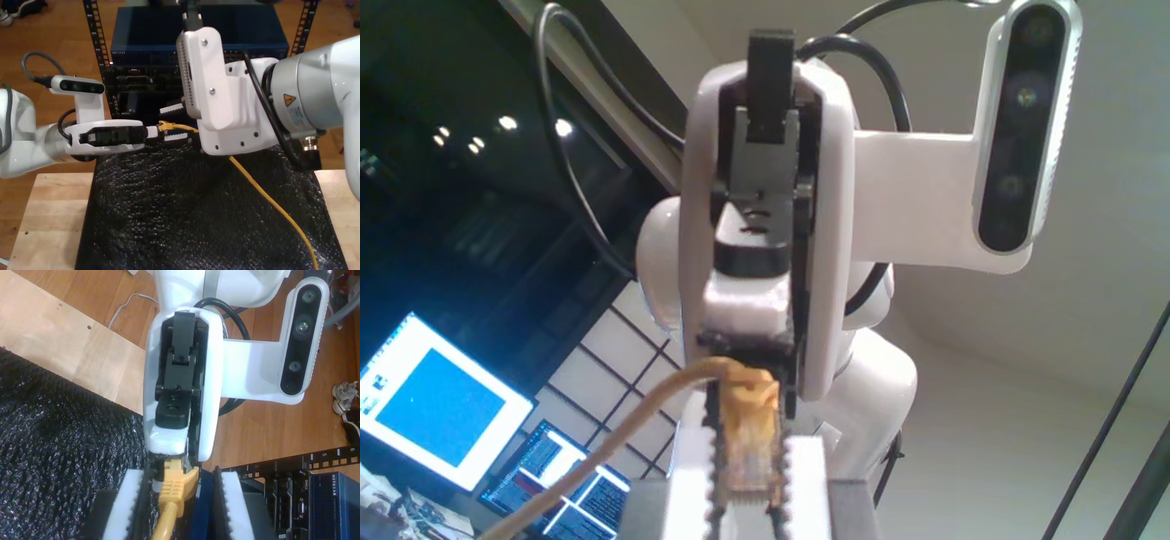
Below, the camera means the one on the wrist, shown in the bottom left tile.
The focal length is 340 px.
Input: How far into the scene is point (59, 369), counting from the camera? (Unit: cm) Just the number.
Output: 60.4
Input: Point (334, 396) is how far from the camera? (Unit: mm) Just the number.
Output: 3281
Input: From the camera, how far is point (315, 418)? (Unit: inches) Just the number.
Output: 114.5
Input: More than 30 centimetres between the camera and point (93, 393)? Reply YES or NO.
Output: YES
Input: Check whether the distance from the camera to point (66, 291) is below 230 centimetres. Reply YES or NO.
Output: YES
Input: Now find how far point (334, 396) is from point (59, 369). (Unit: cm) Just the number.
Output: 314.6
